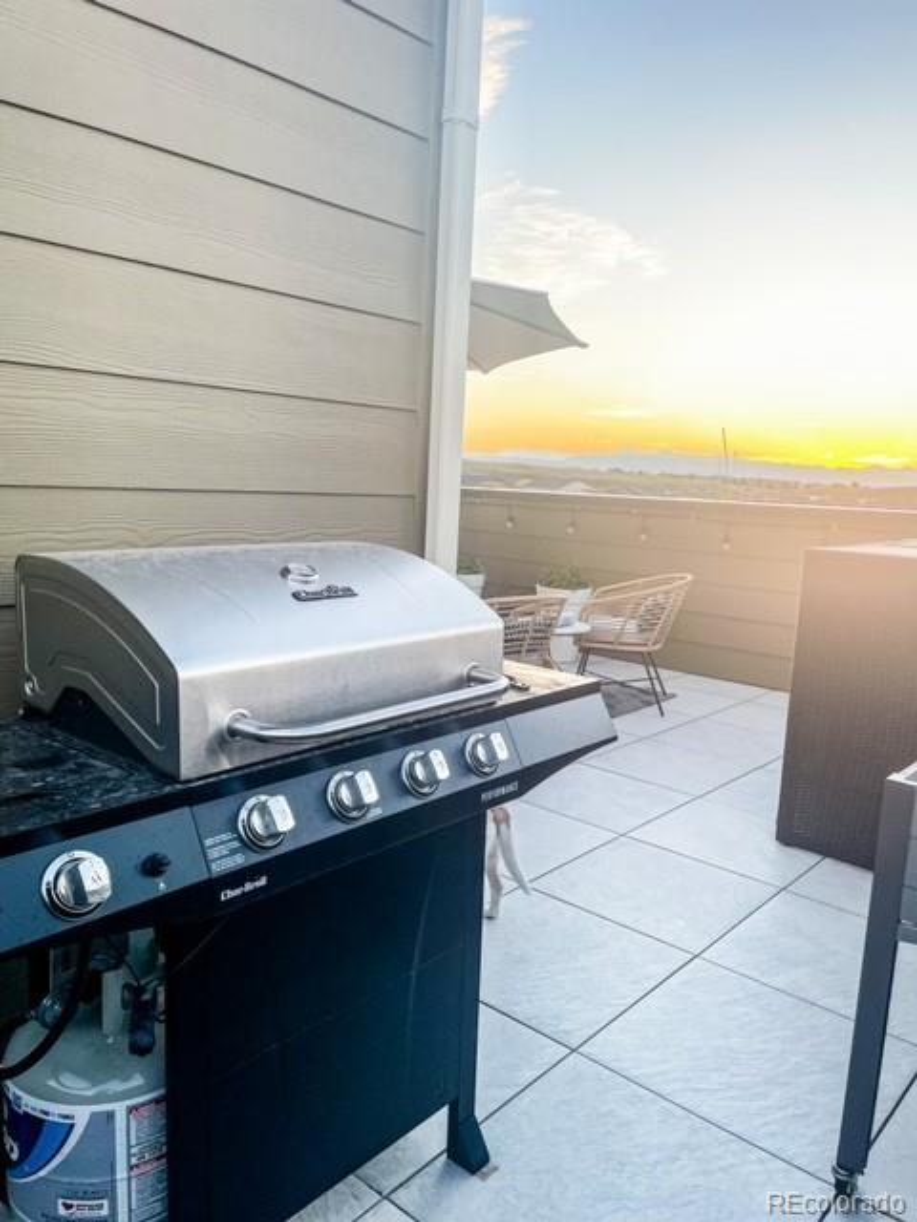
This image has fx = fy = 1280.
The estimated distance from the grill control panel at (354, 799) to the stainless steel grill lid at (251, 646) is 0.3 meters.
The photo places the grill control panel at (354, 799) at a depth of 1.9 meters.
The grill leg at (461, 1106) lies at roughly 2.5 meters from the camera.
From the camera's viewpoint, the farther of the grill lid handle and the spot at pixel (426, 111) is the spot at pixel (426, 111).
Looking through the camera, the stainless steel grill lid is about 1.9 meters away.
Of the spot at pixel (277, 984) and the spot at pixel (258, 42), the more remote from the camera is the spot at pixel (258, 42).
The range from the camera to the spot at pixel (323, 279) is 2.6 meters.
The vector from the grill lid handle at (377, 716) to the grill leg at (461, 1106) has a length of 1.0 meters.
